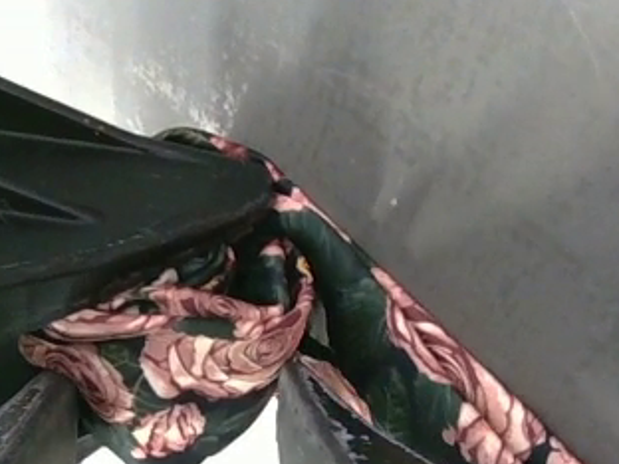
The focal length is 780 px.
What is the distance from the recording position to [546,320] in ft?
0.386

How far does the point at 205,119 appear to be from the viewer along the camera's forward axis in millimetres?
162

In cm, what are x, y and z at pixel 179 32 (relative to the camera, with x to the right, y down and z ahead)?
(-2.6, -4.0, 15.8)

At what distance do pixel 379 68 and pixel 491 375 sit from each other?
0.170ft

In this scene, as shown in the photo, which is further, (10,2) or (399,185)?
(10,2)

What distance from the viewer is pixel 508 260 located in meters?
0.119

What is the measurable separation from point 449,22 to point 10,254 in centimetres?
7.1

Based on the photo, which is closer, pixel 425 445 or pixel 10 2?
pixel 425 445

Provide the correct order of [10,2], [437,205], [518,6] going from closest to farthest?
[518,6] → [437,205] → [10,2]

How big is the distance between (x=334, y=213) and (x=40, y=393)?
0.061 meters

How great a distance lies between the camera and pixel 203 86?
158mm

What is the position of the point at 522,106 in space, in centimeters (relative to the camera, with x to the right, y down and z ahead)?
(2.7, -1.6, 10.7)

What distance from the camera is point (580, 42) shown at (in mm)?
99

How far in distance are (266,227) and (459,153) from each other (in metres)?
0.045

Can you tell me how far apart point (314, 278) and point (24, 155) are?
0.190 feet

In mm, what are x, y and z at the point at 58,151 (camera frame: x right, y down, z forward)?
(-45, -15, 136)

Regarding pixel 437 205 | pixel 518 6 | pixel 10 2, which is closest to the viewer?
pixel 518 6

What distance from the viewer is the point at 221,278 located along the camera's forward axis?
0.144 meters

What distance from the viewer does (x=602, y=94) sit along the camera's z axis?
0.099 m

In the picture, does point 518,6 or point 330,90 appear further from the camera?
point 330,90

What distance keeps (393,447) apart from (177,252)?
0.051 meters

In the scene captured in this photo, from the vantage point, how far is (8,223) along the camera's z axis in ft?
0.391

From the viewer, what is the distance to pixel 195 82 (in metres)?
0.160
